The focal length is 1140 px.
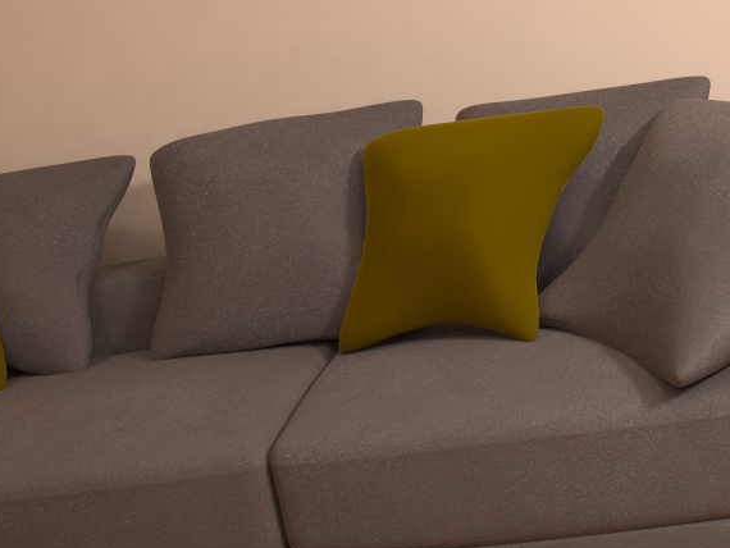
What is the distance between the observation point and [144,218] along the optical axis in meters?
3.67

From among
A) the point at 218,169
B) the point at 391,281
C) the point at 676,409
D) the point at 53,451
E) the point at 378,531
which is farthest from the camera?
the point at 218,169

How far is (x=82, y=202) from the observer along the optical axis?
3232mm

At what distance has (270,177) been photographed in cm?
291

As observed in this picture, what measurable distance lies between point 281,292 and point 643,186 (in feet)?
3.16

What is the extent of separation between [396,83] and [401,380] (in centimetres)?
131

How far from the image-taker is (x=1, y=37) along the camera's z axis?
361 centimetres

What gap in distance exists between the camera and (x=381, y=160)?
2.74 meters

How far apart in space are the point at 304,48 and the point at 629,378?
172 centimetres

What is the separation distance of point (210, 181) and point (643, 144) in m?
1.12

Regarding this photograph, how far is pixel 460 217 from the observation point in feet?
8.22

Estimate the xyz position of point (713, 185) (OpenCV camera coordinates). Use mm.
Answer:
(663, -169, 2139)

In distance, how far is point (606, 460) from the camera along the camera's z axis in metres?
2.06

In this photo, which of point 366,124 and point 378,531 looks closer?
point 378,531

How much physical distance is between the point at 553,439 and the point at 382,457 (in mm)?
324

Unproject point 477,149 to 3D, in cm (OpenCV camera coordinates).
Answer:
(26, -28, 259)

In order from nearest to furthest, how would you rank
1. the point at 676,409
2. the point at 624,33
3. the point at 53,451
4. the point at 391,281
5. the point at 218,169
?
the point at 676,409 < the point at 53,451 < the point at 391,281 < the point at 218,169 < the point at 624,33

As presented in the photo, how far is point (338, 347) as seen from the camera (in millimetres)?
2940

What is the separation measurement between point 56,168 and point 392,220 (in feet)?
3.97

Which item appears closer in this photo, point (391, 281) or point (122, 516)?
point (122, 516)

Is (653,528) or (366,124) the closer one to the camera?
(653,528)

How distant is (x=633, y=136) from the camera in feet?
8.68

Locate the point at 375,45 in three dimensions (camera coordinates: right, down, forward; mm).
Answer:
(33, -686, 3416)
